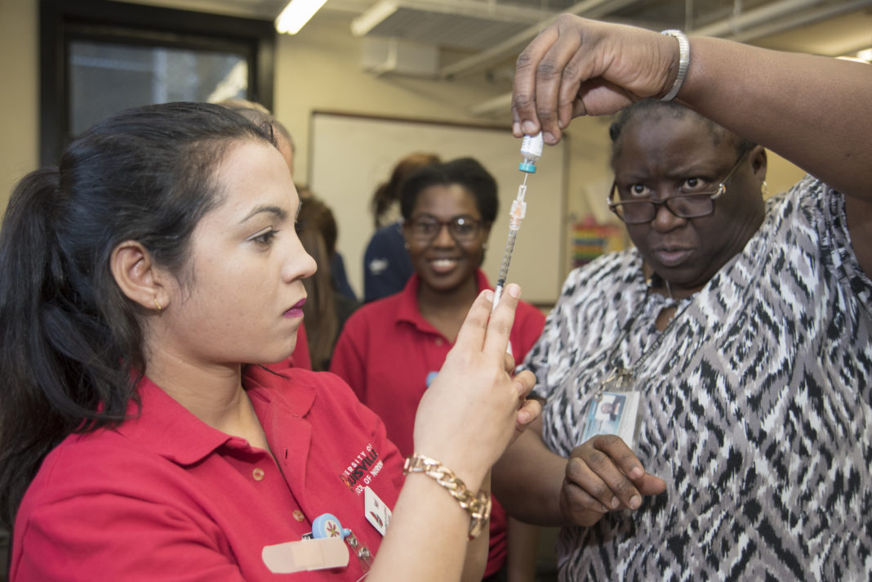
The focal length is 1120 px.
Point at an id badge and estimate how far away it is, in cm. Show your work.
Location: (614, 411)
Edges: (607, 434), (623, 374)
Apparent span = sqrt((623 - 607)**2 + (434 - 374)**2) = 62 px
Real span ~ 6.1 cm
Depth = focal length * real span / apparent span = 1120 * 6.1 / 62 = 110.2 cm
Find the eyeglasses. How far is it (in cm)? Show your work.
Location: (670, 203)
Edges: (615, 212), (725, 190)
Apparent span = sqrt((725 - 615)**2 + (212 - 190)**2) = 112 px
Real span ~ 11.7 cm
Depth = focal length * real span / apparent span = 1120 * 11.7 / 112 = 117.0 cm
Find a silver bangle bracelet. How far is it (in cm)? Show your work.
Location: (681, 62)
Edges: (674, 98), (681, 31)
Apparent span = sqrt((681 - 674)**2 + (98 - 31)**2) = 67 px
Real span ~ 5.6 cm
Depth = focal length * real span / apparent span = 1120 * 5.6 / 67 = 93.6 cm
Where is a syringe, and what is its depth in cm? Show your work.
Location: (518, 207)
Edges: (491, 310), (539, 132)
Apparent span = sqrt((539 - 491)**2 + (310 - 132)**2) = 184 px
Real span ~ 16.4 cm
Depth = focal length * real span / apparent span = 1120 * 16.4 / 184 = 99.8 cm
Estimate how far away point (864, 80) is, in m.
0.90
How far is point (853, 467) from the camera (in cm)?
102.4
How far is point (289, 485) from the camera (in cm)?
99.6
